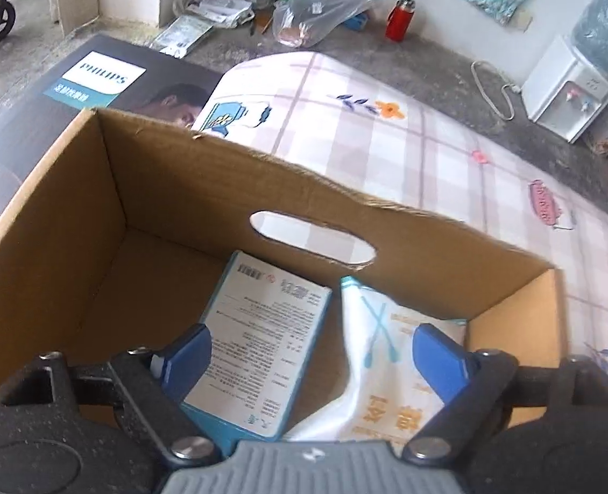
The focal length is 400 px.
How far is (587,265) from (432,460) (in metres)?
0.46

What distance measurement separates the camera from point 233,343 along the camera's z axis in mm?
237

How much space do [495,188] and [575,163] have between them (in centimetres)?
134.7

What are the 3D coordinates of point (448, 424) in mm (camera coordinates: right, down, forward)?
(27, 34, 67)

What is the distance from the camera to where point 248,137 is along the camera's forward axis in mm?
377

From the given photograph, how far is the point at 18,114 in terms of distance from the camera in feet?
1.22

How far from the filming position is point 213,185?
0.734 feet

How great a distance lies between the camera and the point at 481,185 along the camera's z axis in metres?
0.41

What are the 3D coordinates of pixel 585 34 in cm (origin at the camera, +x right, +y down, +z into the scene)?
(107.3, -80.5, 109.5)

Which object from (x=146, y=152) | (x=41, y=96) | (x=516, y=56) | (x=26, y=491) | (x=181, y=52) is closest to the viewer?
(x=26, y=491)

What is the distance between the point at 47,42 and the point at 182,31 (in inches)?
20.05

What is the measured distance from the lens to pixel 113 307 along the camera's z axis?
0.837 ft

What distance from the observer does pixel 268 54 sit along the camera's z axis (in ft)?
4.05

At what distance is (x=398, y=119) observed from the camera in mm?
435

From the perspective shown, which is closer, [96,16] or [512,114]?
[96,16]

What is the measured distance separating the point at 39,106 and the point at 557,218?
639 millimetres

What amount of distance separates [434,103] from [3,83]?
4.841 ft

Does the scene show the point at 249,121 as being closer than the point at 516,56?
Yes

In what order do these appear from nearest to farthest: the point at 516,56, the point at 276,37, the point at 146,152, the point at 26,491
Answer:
the point at 26,491 < the point at 146,152 < the point at 276,37 < the point at 516,56

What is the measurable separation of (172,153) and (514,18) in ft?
5.58

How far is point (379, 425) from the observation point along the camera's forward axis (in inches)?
8.59

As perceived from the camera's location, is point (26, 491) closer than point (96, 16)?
Yes

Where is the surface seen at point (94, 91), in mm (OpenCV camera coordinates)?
(-252, -183, 409)
